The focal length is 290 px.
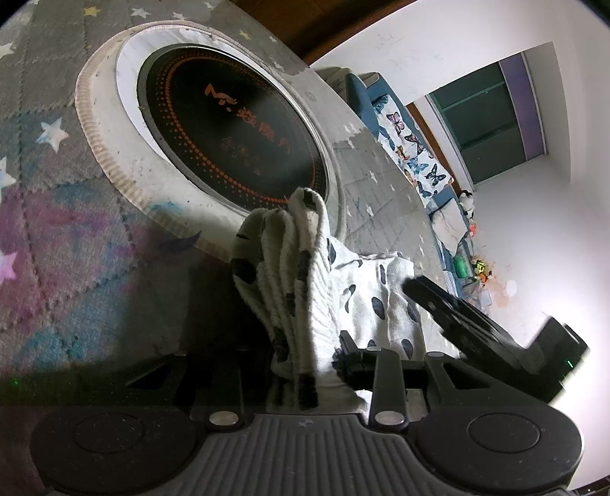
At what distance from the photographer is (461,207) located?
2830 millimetres

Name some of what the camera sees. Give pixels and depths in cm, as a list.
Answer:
- bunched spotted garment [301,282]: 10.9 cm

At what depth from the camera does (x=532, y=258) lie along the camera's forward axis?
8.134 ft

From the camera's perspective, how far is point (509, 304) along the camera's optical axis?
2520 millimetres

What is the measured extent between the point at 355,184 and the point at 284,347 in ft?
1.042

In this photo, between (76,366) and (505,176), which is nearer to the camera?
(76,366)

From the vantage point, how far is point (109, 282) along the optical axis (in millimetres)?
104

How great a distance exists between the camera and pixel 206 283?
14.8 cm

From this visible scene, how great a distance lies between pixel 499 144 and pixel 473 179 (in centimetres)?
66.2

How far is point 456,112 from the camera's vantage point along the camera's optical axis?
2559mm

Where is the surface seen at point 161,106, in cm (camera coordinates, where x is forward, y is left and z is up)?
(15.8, 10.5, 11.5)

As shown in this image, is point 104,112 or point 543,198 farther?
point 543,198

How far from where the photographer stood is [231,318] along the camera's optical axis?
0.153 meters

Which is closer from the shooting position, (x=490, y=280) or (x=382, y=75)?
(x=382, y=75)

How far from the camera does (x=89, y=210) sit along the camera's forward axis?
0.103 meters

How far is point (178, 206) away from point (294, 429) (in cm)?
13.5

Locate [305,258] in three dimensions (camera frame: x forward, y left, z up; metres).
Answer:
(0.113, 0.001, 0.004)

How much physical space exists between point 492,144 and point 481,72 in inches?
39.50
